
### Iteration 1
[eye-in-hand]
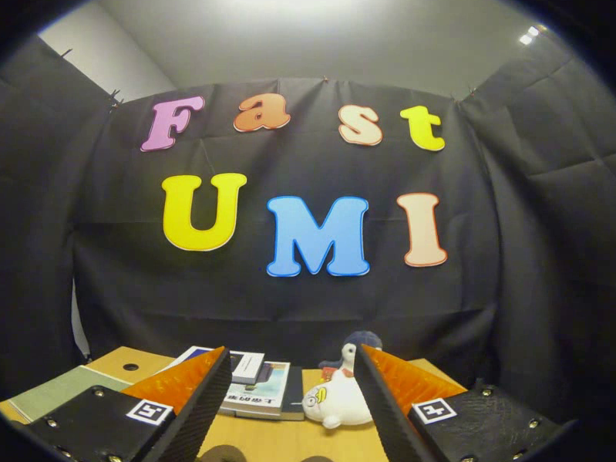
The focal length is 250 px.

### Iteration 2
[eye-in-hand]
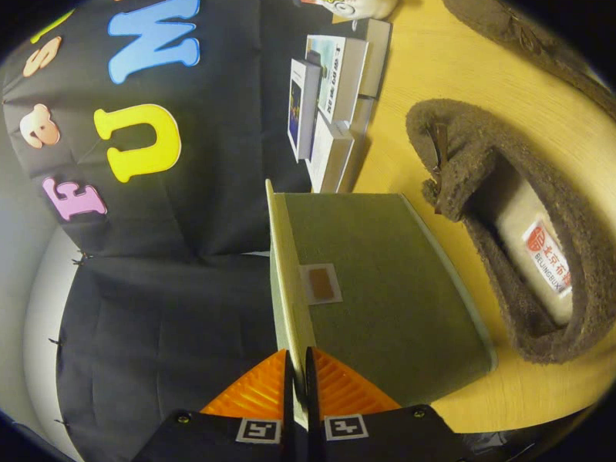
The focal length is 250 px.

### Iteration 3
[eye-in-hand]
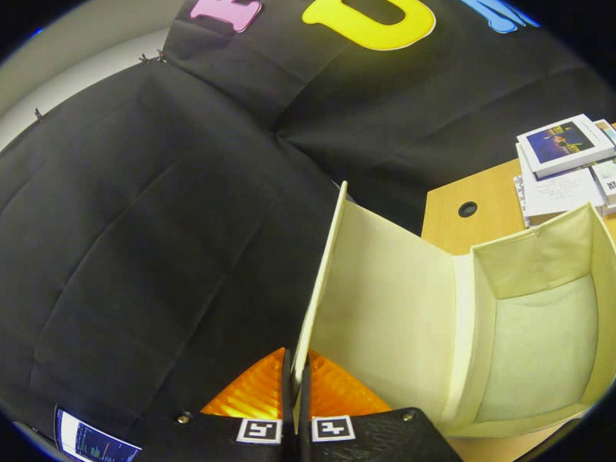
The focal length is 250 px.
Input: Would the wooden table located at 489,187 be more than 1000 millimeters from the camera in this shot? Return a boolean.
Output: false
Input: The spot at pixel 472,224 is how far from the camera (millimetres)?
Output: 534 millimeters
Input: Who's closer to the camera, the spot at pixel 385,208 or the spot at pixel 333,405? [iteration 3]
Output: the spot at pixel 333,405
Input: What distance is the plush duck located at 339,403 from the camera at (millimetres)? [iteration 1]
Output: 392 millimeters
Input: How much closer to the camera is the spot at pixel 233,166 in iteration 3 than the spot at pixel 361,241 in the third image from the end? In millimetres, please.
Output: 162 millimeters
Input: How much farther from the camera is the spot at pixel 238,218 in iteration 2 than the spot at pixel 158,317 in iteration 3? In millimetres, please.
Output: 545 millimeters
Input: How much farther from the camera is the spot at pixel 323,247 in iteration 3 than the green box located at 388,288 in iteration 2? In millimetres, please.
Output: 586 millimeters
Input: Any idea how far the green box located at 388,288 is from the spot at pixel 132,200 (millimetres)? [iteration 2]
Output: 1036 millimeters
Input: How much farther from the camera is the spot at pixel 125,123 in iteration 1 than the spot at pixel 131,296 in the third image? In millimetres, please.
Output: 482 millimeters
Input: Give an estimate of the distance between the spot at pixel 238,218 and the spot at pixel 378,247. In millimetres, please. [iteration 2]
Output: 850 millimeters
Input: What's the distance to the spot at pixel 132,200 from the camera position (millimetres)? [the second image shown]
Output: 851 millimeters
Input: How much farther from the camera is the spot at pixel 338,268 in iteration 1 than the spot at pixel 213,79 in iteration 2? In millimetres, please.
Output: 269 millimeters
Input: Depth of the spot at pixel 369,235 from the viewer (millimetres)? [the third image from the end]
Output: 865 millimeters
